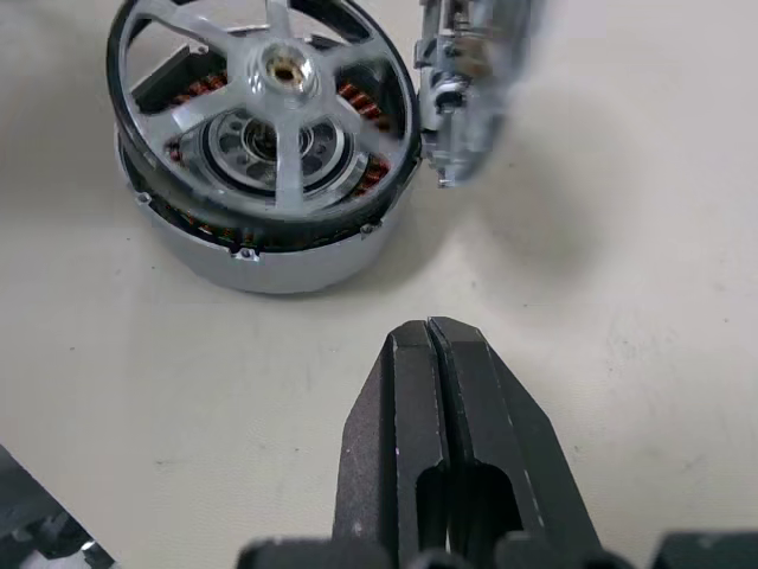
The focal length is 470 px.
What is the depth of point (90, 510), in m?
0.120
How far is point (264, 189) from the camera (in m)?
0.130
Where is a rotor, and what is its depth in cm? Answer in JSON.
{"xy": [267, 95], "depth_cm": 12.5}
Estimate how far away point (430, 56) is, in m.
0.125
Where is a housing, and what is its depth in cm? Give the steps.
Pixel: (280, 255)
Endpoints: (263, 24), (263, 293)
Span in pixels = 293 − 24 = 269 px
True span ≈ 7.8 cm
Distance from the camera = focal length × true span ÷ span in pixels = 470 × 7.8 ÷ 269 = 13.6 cm
